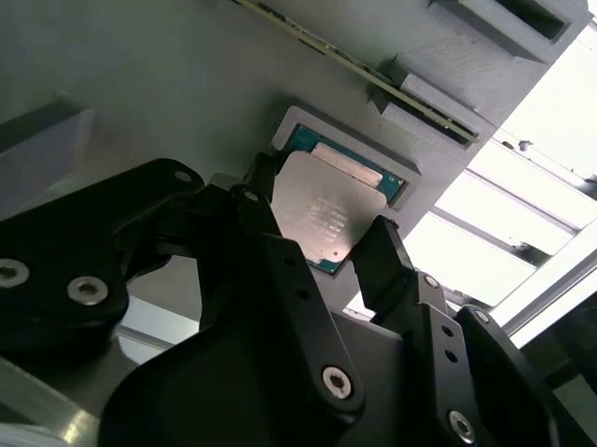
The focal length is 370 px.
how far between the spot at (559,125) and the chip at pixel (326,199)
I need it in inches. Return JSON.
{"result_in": 3.9}
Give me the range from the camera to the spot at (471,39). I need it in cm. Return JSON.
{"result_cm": 12.4}
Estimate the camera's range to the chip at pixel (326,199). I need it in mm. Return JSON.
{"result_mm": 141}
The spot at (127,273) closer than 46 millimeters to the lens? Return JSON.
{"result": false}
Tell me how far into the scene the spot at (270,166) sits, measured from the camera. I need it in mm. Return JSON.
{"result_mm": 137}
